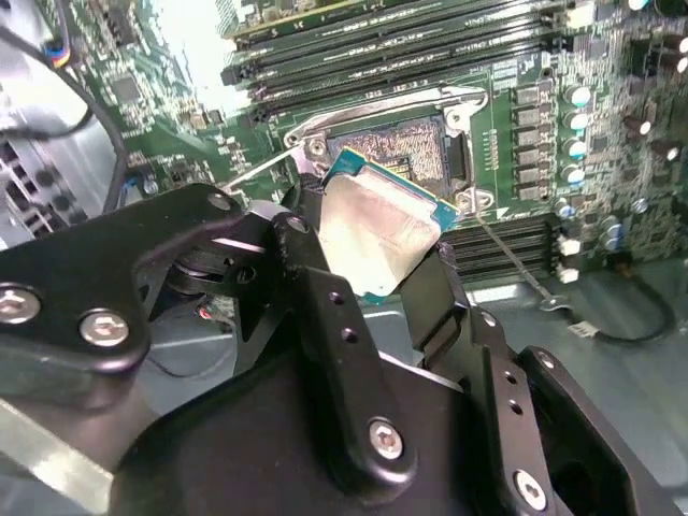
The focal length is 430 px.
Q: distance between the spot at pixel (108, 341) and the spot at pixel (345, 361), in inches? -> 1.4 inches
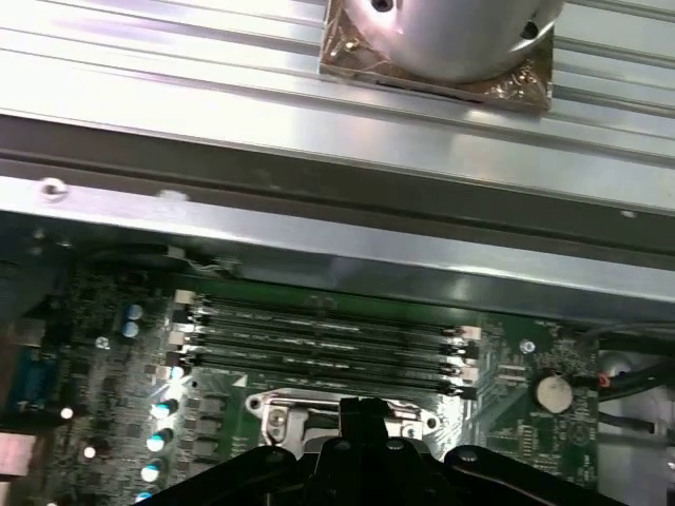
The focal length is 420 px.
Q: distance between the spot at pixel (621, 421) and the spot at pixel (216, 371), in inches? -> 9.4 inches
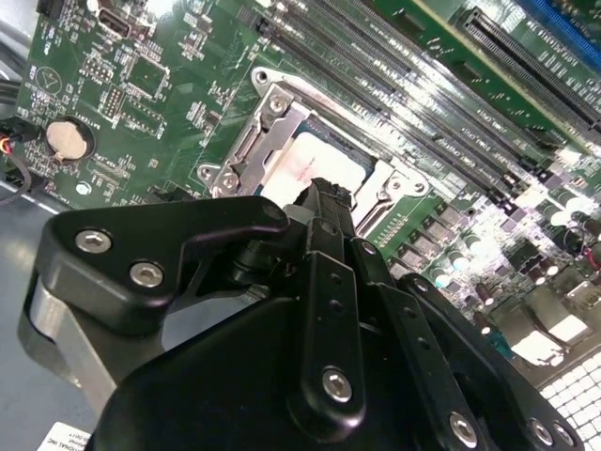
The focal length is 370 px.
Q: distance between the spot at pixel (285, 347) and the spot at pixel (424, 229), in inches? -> 5.7 inches
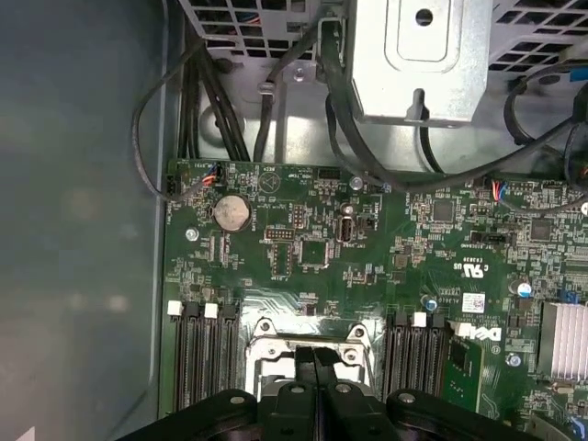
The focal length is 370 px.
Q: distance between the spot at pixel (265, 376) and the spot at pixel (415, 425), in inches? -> 4.8 inches
